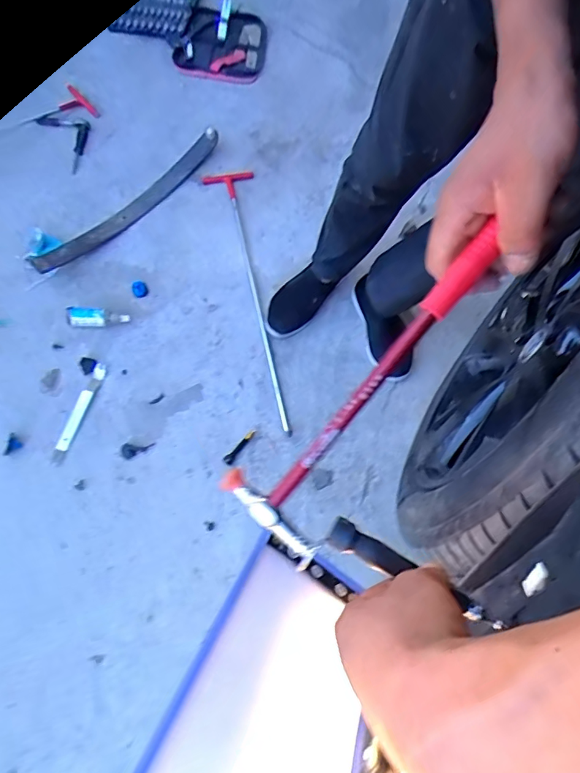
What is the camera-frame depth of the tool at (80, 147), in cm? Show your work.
Opposite edges: (77, 121), (75, 174)
Actual span across the view: about 14.5 cm
Span in the image = sqrt((77 - 75)^2 + (174 - 121)^2) = 53 px
Focal length: about 460 px
Distance from the camera = focal length * actual span / span in the image = 460 * 14.5 / 53 = 125.8 cm
